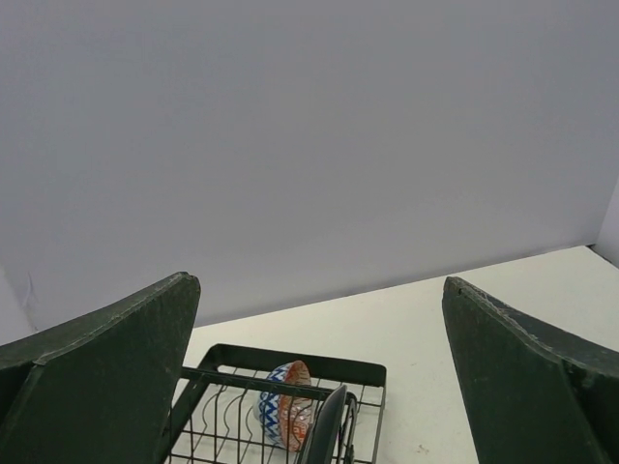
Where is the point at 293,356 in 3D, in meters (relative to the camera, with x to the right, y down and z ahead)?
(-0.024, 0.195, 0.656)

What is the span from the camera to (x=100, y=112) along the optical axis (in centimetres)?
59.7

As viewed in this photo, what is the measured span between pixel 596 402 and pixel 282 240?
0.717 meters

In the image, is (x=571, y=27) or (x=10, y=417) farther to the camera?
(x=571, y=27)

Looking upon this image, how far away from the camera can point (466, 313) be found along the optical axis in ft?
0.389

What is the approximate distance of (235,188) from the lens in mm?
699

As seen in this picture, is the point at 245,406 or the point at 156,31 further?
the point at 245,406

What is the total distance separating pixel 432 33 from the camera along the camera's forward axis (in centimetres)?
63.6

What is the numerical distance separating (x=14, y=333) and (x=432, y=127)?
770 millimetres

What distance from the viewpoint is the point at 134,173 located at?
65.1 cm

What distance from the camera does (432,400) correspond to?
0.634 meters

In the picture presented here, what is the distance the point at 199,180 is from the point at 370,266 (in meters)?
0.376

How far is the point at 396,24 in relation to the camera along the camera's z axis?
0.618 metres

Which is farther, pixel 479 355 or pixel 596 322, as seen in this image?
pixel 596 322

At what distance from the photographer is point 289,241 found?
0.775m

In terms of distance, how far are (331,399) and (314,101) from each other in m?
0.487

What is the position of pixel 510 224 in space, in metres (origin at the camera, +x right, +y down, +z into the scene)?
(0.431, -0.016, 0.874)
